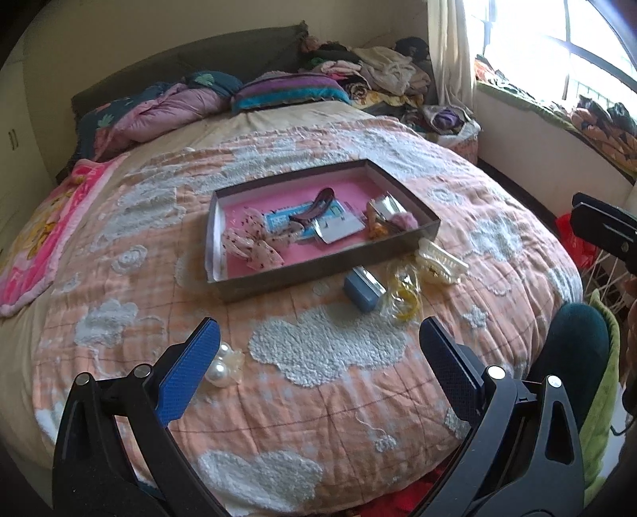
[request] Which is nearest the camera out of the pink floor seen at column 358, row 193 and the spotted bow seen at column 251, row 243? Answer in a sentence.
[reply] It looks like the spotted bow is nearer.
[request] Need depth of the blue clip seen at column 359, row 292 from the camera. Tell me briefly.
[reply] Somewhere near 10.0 inches.
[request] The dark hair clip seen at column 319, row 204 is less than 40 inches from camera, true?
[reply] yes
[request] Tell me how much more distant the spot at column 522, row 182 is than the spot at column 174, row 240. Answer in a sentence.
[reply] The gap is 33.6 inches.
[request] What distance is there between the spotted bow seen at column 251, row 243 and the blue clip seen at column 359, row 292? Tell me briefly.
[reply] Roughly 5.8 inches.
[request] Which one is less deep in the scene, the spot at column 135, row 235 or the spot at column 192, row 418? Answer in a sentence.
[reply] The nearer one is the spot at column 192, row 418.
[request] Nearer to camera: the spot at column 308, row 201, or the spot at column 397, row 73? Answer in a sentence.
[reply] It's the spot at column 308, row 201.
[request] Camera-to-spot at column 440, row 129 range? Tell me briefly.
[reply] Roughly 50.3 inches.
